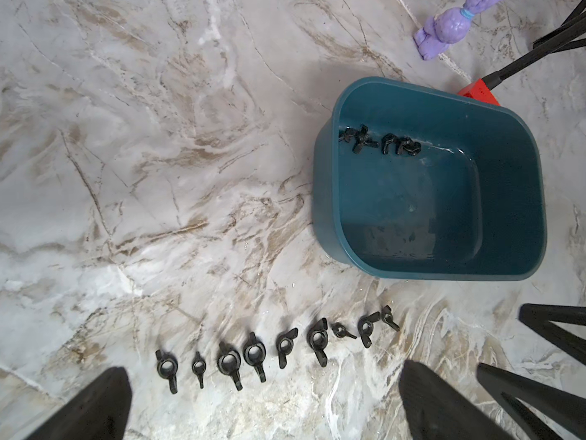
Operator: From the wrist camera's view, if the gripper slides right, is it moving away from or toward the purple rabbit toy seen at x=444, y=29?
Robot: Toward
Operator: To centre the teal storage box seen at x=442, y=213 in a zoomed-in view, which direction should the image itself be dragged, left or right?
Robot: Left
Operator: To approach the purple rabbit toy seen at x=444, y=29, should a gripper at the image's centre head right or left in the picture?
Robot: Right
